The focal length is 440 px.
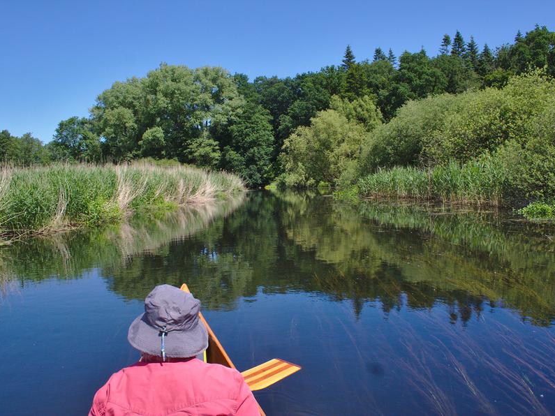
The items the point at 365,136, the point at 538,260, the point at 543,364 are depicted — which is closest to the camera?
the point at 543,364

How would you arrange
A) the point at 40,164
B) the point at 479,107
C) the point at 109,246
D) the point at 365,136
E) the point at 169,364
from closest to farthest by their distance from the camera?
1. the point at 169,364
2. the point at 109,246
3. the point at 40,164
4. the point at 479,107
5. the point at 365,136

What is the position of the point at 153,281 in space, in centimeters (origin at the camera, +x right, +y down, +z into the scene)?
(-228, 135, 809)

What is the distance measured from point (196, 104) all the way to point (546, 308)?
1865 inches

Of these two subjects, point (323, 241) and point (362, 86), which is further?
point (362, 86)

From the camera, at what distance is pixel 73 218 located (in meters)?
15.5

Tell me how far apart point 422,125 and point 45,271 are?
25471mm

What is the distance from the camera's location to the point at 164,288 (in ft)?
7.15

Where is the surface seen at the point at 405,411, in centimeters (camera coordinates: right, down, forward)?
(107, 171, 363)

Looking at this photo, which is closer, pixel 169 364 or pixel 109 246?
pixel 169 364

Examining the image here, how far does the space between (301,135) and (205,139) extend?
11949 millimetres

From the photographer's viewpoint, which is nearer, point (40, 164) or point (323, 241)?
point (323, 241)

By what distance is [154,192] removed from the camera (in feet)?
78.1

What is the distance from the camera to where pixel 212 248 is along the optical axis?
11.8m

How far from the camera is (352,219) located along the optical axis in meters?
17.5

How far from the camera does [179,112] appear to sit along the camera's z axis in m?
49.3

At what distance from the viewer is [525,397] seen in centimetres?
374

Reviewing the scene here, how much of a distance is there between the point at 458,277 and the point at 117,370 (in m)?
5.81

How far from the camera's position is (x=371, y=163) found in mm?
34604

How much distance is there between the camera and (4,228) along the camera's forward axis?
12541 mm

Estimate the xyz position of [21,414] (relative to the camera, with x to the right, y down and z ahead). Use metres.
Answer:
(-2.19, 1.76, 3.79)

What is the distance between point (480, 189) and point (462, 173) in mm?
1406

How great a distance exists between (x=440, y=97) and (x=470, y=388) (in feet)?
95.0
